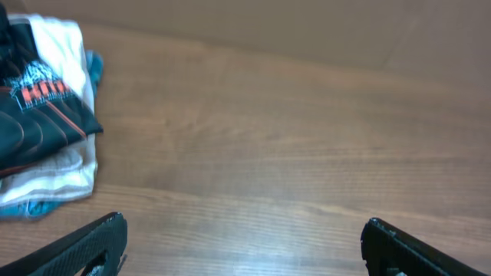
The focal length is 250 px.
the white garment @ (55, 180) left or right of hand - Left.
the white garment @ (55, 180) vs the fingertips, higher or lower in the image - Higher.
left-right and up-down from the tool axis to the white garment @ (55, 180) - 20.4 cm to the left; 8.4 cm down.
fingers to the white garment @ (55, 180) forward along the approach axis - 14.6 cm.
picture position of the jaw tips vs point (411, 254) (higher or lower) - Higher.
